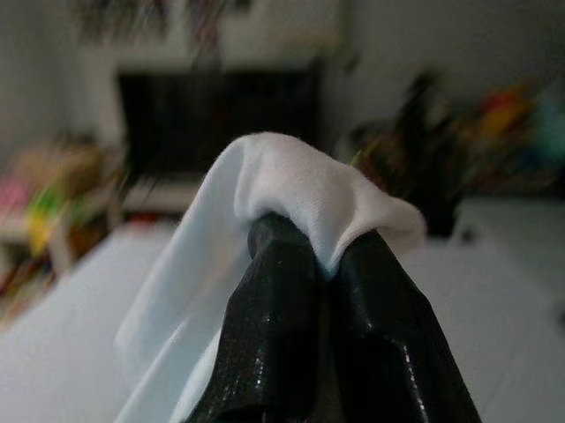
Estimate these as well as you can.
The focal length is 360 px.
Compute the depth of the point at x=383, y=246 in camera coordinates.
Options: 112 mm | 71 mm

71 mm

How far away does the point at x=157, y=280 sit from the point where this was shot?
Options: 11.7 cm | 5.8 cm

11.7 cm

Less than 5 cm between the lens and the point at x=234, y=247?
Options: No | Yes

No

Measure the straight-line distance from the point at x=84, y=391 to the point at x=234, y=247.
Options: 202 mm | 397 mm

397 mm

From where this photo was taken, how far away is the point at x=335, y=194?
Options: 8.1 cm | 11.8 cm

8.1 cm

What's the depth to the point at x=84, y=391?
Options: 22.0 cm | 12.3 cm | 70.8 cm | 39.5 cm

39.5 cm

